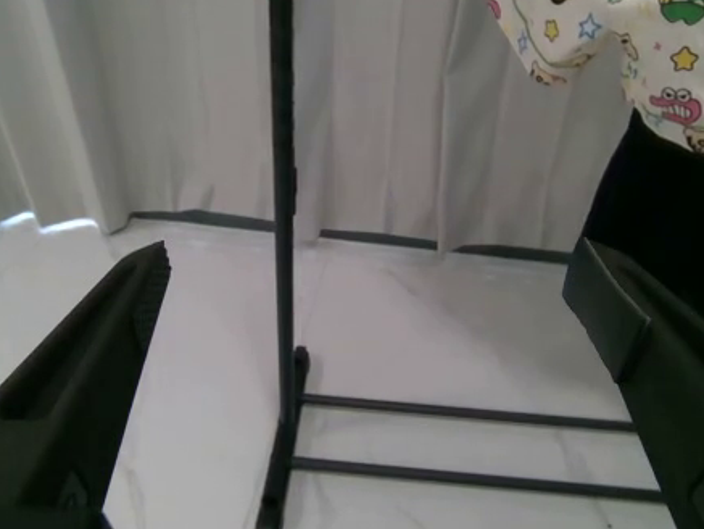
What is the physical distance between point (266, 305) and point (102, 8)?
2.688ft

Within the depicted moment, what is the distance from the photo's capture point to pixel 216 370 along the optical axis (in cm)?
104.9

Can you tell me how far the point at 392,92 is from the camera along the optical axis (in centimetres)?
130.0

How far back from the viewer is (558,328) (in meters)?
1.233

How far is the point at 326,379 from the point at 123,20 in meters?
0.993

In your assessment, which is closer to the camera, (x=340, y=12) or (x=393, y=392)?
(x=393, y=392)

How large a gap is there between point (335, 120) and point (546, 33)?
747 millimetres

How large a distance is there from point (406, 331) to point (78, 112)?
967 mm

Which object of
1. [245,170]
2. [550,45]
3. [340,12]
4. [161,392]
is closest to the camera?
[550,45]

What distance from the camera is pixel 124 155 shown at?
1.418 meters

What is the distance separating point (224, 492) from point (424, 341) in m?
0.536

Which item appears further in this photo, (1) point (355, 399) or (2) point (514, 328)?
(2) point (514, 328)

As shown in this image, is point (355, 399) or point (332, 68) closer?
point (355, 399)

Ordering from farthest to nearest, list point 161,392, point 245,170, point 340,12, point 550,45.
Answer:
point 245,170 > point 340,12 > point 161,392 > point 550,45

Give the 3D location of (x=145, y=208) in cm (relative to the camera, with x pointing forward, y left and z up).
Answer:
(151.1, 61.0, 16.3)

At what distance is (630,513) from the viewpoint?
2.786ft

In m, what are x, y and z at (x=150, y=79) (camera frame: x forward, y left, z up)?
(1.327, 0.522, 0.478)

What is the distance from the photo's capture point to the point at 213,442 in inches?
35.67

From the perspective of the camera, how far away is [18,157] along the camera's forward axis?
1296mm

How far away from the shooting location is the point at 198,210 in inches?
59.71

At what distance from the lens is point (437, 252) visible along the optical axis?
1.459 meters

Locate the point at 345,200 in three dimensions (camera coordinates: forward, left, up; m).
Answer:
(1.461, 0.020, 0.176)

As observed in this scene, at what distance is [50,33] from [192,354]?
805 millimetres
